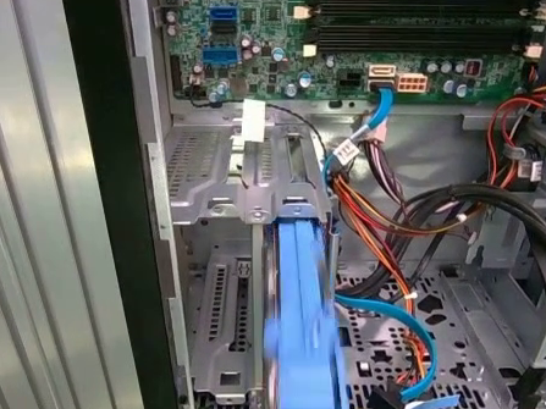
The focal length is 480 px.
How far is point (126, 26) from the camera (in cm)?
16.6
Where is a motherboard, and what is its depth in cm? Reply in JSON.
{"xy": [440, 34], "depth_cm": 30.6}
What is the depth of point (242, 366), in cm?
30.4
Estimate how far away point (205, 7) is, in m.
0.300
